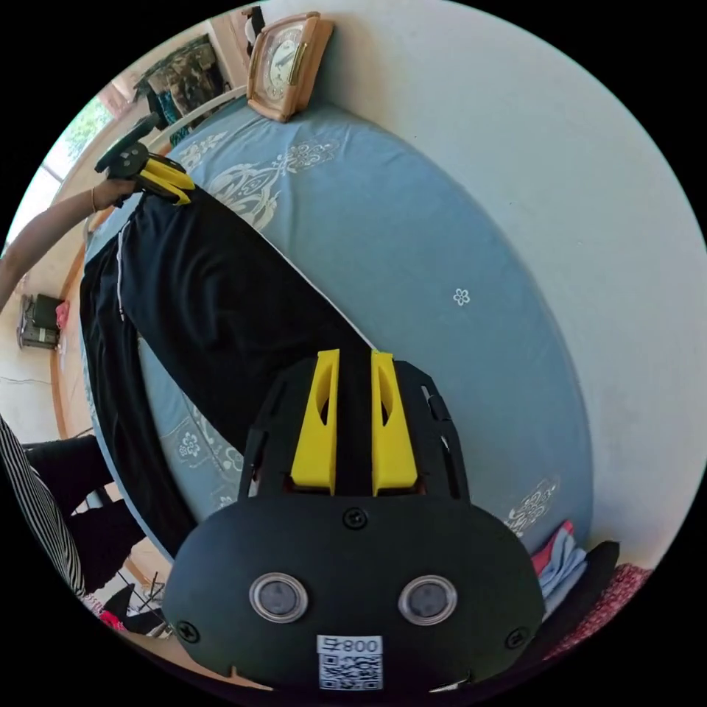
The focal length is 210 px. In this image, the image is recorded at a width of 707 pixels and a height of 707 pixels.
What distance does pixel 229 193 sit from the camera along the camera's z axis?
23.6 cm

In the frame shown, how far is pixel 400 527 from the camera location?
0.137 feet

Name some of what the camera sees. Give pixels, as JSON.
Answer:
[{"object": "blue patterned bedsheet", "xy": [442, 243]}]
